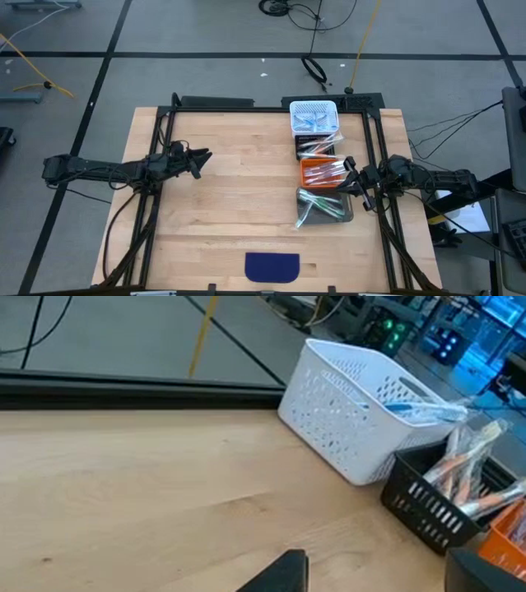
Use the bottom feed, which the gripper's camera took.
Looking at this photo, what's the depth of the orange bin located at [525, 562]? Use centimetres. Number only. 38.3
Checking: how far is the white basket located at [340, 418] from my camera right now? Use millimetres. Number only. 463
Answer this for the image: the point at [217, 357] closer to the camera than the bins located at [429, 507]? Nope
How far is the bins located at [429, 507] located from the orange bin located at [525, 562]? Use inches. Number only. 3.8
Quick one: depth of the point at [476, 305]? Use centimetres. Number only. 413.7
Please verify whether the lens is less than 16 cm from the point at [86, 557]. Nope
